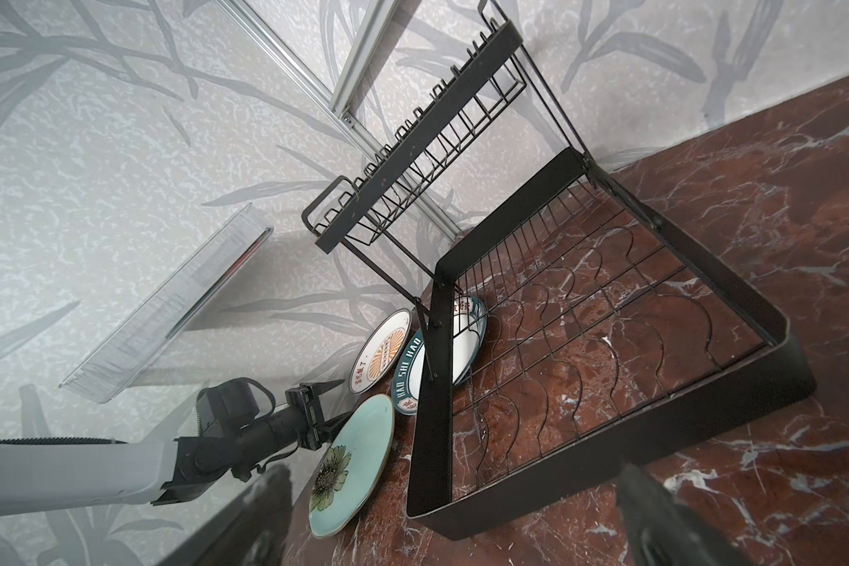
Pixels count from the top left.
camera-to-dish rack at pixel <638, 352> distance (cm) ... 29
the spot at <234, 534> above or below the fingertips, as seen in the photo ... below
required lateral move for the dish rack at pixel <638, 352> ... right
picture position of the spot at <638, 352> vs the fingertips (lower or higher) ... higher
